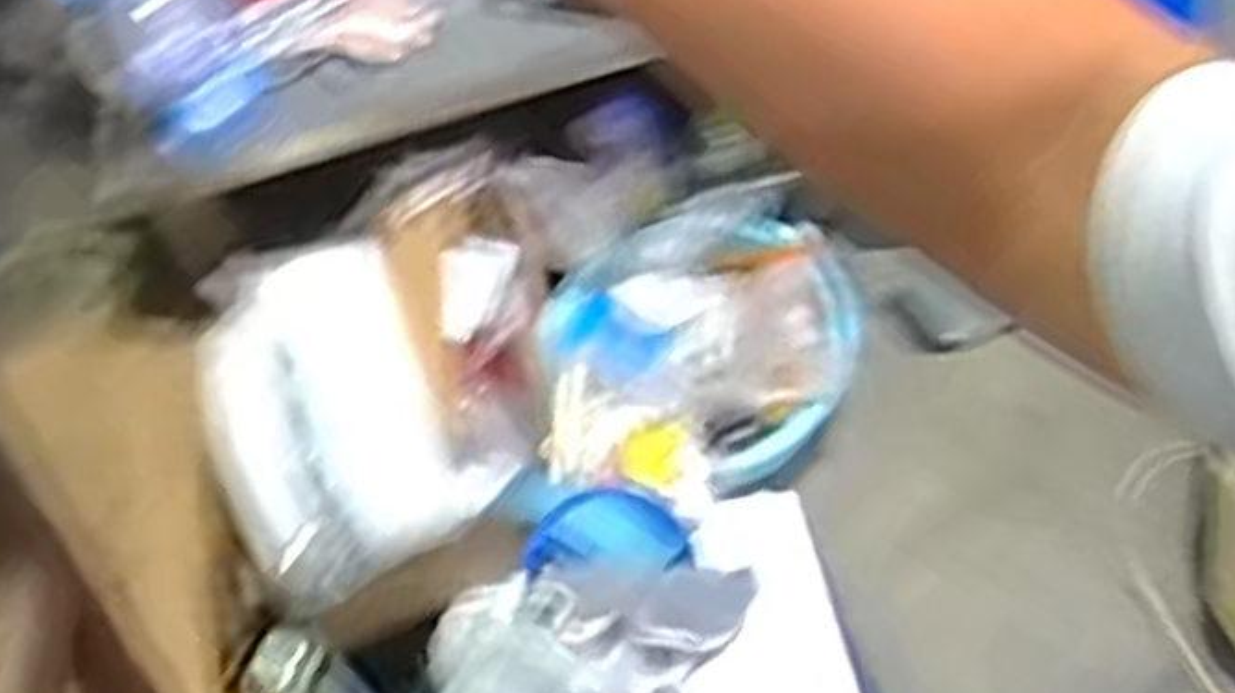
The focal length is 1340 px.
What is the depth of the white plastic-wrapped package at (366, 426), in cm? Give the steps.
Edge pixels: (259, 270), (420, 555)
Actual size ≈ 33.3 cm
Size in the image = √((420 − 259)² + (555 − 270)²) = 327 px
Depth = focal length × actual size ÷ size in the image = 1340 × 33.3 ÷ 327 = 136.5 cm
